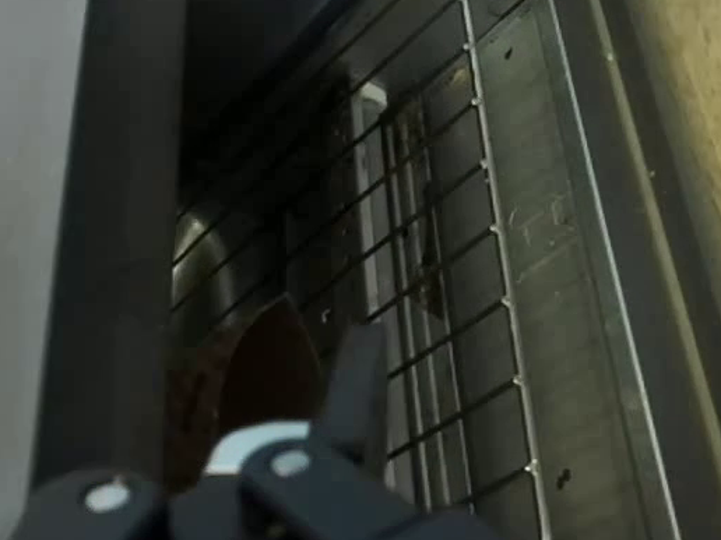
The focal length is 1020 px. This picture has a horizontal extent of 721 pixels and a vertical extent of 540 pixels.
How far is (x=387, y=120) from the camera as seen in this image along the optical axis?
413mm

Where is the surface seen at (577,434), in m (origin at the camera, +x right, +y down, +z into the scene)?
(0.070, 0.053, 0.326)

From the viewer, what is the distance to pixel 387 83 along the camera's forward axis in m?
0.414

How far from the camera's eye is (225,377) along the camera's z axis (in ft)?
1.015

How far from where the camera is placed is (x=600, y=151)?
32.6cm

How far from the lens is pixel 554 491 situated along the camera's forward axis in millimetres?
327

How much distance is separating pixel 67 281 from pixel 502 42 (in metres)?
0.263

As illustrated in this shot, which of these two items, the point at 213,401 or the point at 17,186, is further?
the point at 213,401

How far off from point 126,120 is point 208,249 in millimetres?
245

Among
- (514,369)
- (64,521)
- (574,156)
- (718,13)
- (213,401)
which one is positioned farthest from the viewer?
(718,13)

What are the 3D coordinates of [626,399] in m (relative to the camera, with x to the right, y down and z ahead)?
(0.074, 0.036, 0.281)

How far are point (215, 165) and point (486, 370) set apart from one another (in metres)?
0.237

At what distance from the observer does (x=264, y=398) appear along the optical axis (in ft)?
1.072

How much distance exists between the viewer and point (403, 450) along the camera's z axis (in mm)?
295

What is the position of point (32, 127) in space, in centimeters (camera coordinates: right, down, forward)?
(-7.4, -3.3, 24.2)

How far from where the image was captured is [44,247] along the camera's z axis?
0.682 ft

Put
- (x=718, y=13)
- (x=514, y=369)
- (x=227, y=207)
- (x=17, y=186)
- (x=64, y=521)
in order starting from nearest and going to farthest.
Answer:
(x=64, y=521)
(x=17, y=186)
(x=514, y=369)
(x=718, y=13)
(x=227, y=207)

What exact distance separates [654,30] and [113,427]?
0.833 feet

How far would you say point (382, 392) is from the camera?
142mm

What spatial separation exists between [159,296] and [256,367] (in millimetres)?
112

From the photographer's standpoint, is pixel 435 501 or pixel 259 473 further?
pixel 435 501

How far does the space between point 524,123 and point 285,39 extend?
0.106 m

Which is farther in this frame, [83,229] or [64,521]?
[83,229]
